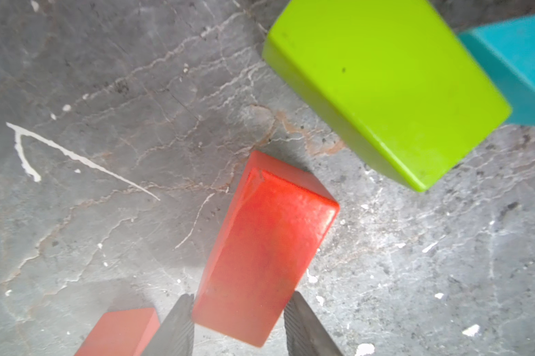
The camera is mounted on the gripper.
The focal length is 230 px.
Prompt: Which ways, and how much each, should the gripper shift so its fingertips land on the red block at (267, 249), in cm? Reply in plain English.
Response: Should be 0.9 centimeters to the right, 3.5 centimeters up and 0.5 centimeters back.

